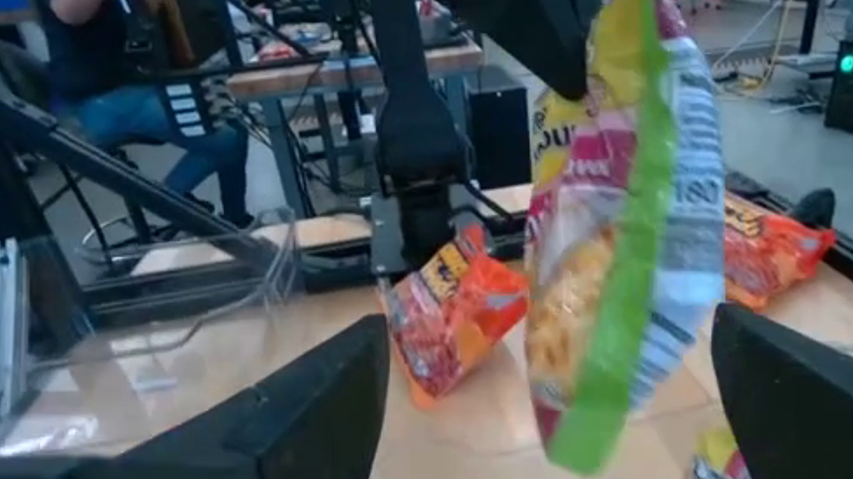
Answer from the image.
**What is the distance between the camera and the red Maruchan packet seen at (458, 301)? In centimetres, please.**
43.7 centimetres.

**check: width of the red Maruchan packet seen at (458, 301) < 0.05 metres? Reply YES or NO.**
NO.

